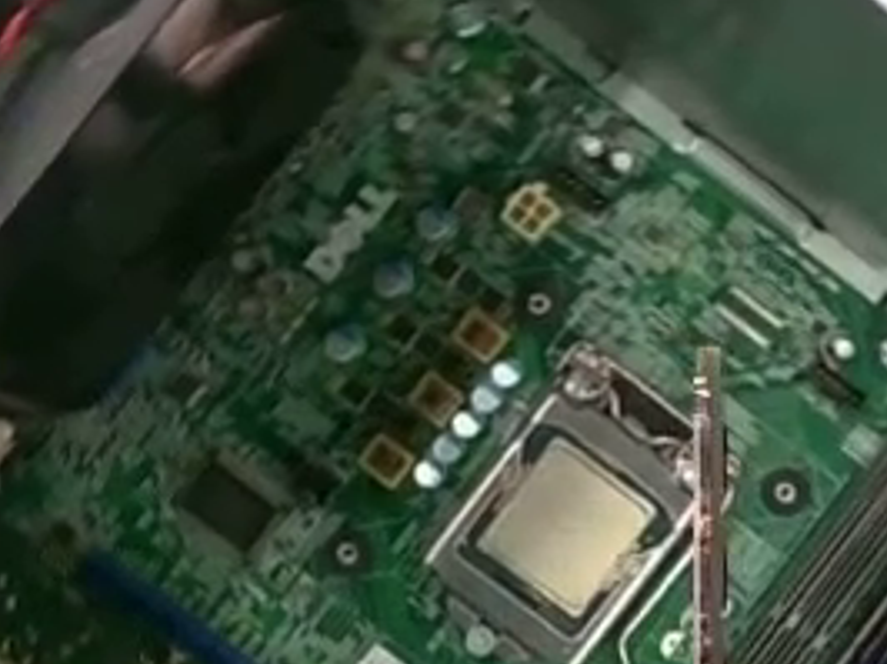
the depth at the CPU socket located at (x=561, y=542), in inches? 12.4 in
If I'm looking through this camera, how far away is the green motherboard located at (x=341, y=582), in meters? 0.317 m
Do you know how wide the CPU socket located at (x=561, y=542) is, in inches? 1.9 in
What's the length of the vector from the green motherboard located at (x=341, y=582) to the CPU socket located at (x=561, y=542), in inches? 2.1 in
